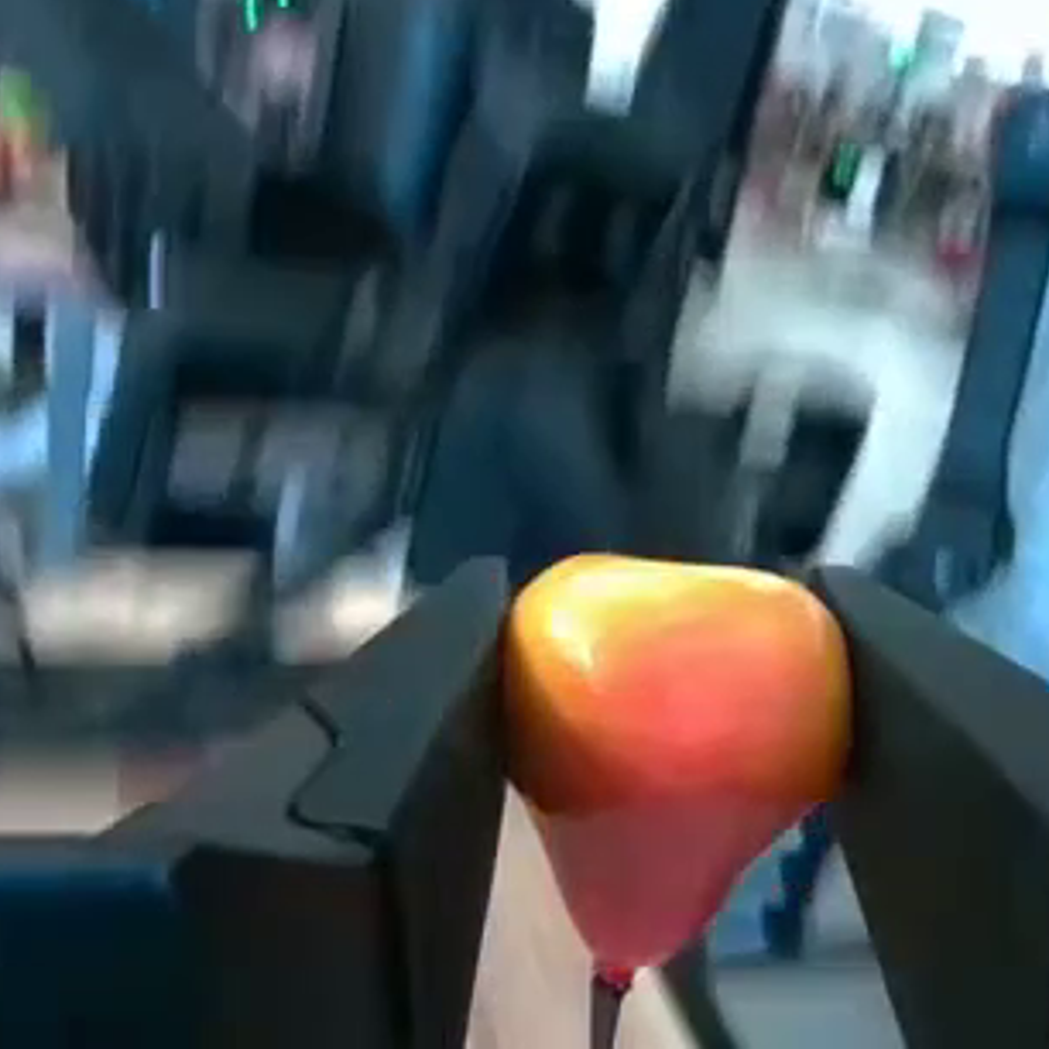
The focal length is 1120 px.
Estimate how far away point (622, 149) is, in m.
0.256
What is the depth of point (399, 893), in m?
0.062
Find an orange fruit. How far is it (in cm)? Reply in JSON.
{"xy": [677, 725], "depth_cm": 8.5}
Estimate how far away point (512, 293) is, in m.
0.261
